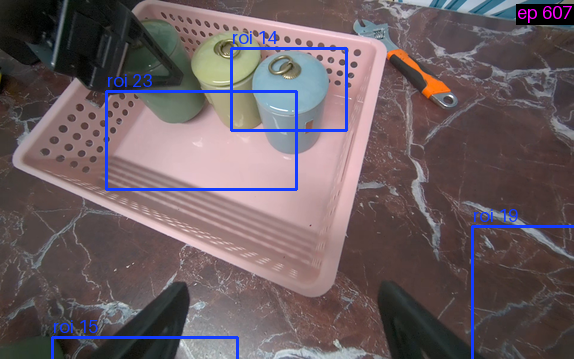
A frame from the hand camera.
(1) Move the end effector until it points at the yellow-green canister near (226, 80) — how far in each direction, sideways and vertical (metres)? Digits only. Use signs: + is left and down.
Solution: (+0.061, -0.077)
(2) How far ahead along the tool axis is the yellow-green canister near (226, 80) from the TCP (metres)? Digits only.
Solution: 0.172
